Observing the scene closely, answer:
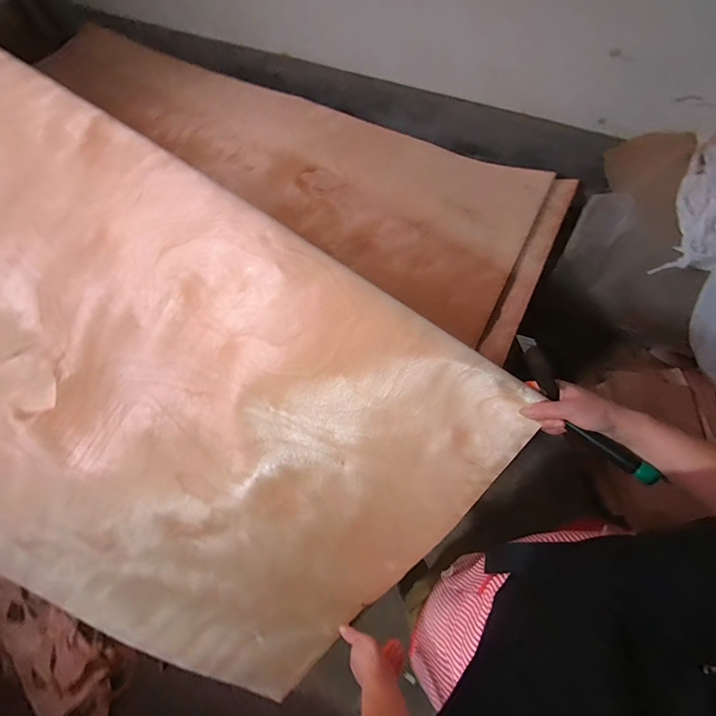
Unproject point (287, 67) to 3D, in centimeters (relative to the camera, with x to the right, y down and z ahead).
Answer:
(-39.2, -160.3, 213.3)

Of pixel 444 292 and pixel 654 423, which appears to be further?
pixel 444 292

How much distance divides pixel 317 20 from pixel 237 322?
2313 millimetres

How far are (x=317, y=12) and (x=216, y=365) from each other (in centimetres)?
235.5

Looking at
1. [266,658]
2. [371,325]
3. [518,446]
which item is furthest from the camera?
[266,658]

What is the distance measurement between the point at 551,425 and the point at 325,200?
49.08 inches

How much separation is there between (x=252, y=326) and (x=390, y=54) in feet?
7.24

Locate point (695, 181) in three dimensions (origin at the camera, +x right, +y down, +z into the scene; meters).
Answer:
(1.032, -0.539, 1.182)

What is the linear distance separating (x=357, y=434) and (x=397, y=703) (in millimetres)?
323

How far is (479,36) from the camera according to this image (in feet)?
5.77

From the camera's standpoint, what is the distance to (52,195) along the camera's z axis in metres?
0.83

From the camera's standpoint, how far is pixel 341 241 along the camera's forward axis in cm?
137.2

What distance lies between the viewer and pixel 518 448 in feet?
1.59

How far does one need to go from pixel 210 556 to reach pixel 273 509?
0.596 feet

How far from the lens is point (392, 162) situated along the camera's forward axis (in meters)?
1.59

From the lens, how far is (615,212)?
1227 millimetres

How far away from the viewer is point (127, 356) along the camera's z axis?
706 mm

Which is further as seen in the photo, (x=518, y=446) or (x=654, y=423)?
(x=518, y=446)

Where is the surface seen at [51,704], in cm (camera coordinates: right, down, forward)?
(-86.2, 97.5, 108.7)

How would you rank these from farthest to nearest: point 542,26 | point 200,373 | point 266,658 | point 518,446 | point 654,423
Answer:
point 542,26
point 266,658
point 200,373
point 518,446
point 654,423

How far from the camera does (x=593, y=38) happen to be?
142.0 cm

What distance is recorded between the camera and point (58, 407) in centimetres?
71.2

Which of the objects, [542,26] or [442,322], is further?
[542,26]
